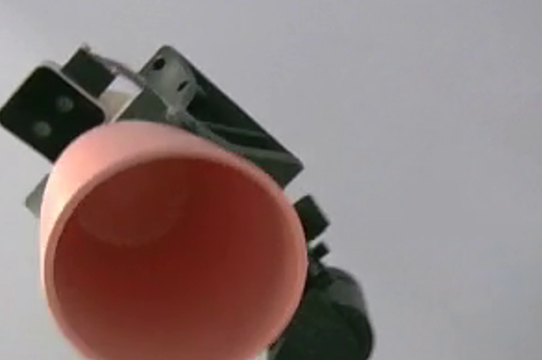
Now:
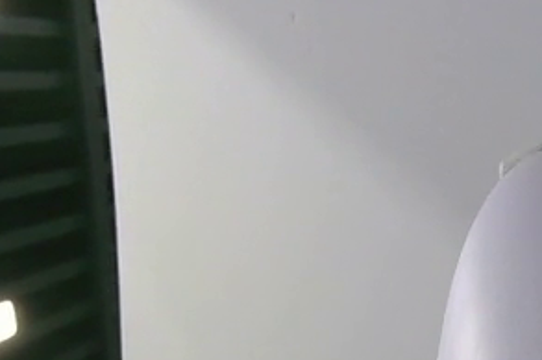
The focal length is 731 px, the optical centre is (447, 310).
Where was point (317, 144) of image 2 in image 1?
out of view
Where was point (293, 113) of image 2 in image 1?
out of view
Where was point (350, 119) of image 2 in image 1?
out of view
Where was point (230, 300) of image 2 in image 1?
out of view
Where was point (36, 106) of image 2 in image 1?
out of view
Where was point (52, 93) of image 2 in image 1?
out of view
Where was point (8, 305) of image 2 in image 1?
out of view
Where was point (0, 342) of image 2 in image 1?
out of view
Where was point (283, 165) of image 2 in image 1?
out of view
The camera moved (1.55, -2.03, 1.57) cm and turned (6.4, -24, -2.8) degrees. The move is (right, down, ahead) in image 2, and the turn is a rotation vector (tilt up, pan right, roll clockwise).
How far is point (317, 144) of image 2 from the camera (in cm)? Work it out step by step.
In image 1: out of view, so can't triangulate
Depth by eye ≈ 74.4 cm
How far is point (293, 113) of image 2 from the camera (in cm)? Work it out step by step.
In image 1: out of view, so can't triangulate
Depth by eye ≈ 74.0 cm
